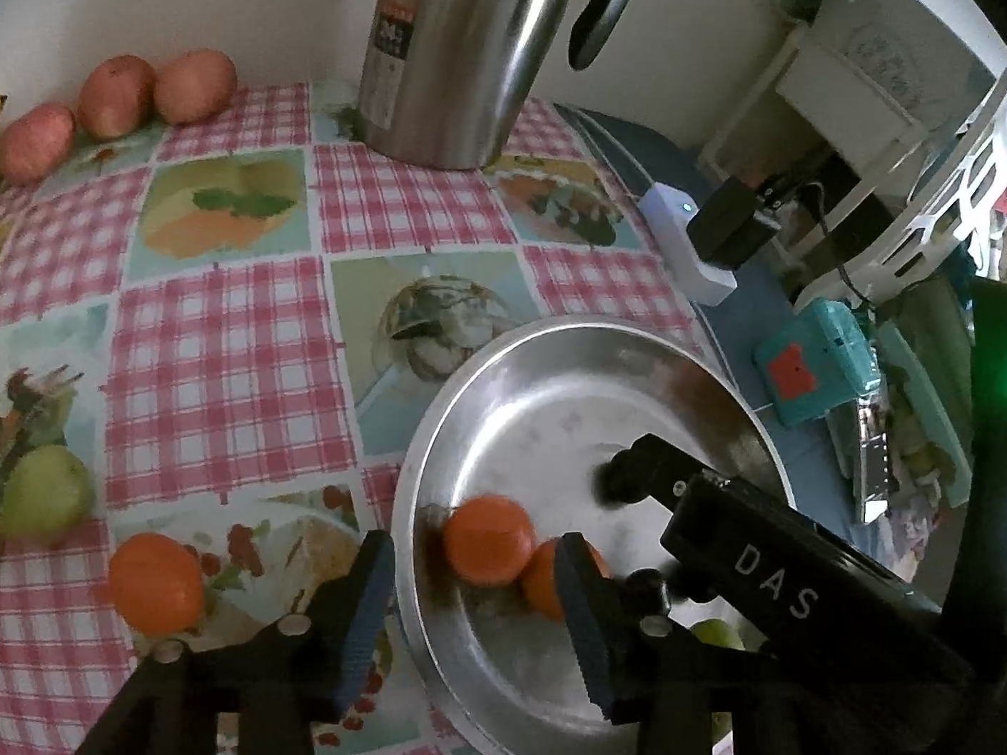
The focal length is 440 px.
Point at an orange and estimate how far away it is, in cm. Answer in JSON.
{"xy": [488, 536], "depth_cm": 15.8}
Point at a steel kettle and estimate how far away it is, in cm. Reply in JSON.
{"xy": [480, 63], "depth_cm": 20.3}
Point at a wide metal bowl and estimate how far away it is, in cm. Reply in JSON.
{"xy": [524, 424], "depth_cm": 20.8}
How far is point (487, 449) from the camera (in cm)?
19.7
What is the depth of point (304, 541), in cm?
16.4
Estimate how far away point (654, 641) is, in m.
0.070
